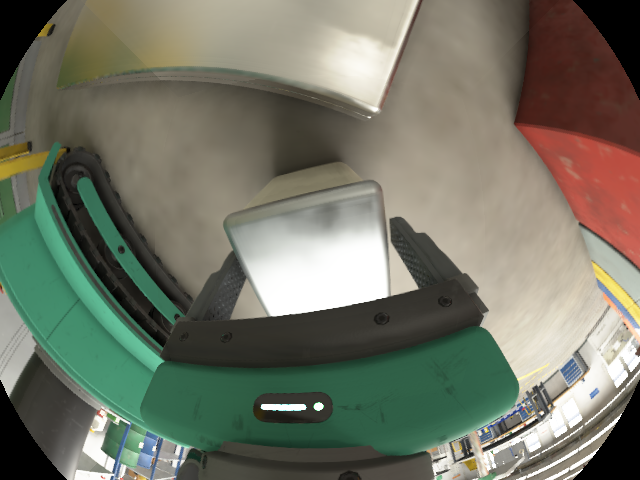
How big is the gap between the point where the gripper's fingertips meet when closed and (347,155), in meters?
0.118

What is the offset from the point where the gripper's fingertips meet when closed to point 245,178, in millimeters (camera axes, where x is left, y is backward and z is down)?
(82, -71, -74)

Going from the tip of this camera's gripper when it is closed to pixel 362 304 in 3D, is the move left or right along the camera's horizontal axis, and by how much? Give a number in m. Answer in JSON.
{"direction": "right", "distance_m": 0.017}

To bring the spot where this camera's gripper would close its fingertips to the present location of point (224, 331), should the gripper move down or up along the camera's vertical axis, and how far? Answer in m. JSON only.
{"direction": "down", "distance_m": 0.028}

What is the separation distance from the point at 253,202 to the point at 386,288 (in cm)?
10.3

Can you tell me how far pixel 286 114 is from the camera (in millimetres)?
192

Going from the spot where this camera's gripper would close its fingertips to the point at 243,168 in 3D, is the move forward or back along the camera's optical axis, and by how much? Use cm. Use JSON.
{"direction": "forward", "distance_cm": 6.5}

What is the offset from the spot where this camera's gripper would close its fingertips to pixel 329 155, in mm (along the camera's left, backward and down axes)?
(-14, -61, -95)

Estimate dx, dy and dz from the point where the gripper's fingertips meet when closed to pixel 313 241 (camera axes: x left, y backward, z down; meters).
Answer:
(0.000, 0.039, -0.003)

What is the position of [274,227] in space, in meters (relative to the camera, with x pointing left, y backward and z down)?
(0.024, -0.110, -0.007)

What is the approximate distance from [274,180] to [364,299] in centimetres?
13.2

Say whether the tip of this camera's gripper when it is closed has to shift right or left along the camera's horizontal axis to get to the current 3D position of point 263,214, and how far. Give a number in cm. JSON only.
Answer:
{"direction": "left", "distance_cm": 2.6}

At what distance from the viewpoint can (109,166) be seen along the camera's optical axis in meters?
0.197

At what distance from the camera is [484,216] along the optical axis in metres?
0.246

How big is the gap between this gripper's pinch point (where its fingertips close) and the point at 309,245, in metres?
0.038

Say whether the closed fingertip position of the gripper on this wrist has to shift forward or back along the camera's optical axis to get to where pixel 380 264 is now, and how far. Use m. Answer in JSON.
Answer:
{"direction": "back", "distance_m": 0.031}

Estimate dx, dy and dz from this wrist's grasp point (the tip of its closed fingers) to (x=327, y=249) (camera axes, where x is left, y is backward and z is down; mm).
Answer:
(-8, 36, 1)

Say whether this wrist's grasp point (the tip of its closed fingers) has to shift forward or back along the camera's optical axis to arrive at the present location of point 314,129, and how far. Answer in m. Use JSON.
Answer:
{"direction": "forward", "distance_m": 0.048}

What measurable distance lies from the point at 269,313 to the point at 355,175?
113 mm

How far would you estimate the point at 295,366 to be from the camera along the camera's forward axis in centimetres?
5.0
